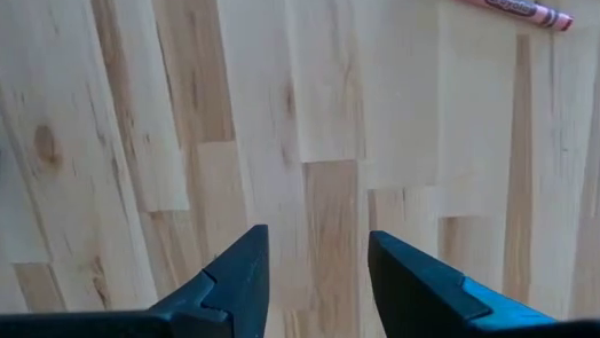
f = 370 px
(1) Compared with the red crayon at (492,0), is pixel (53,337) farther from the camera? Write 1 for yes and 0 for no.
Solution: 0
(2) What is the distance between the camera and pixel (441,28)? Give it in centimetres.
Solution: Around 22.6 centimetres.
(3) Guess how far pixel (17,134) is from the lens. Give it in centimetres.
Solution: That's 28.3 centimetres.
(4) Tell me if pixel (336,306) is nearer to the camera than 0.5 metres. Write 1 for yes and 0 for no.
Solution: 1
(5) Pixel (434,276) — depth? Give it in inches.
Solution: 3.0 inches or so.
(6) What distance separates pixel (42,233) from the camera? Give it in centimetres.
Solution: Maybe 30.4 centimetres.
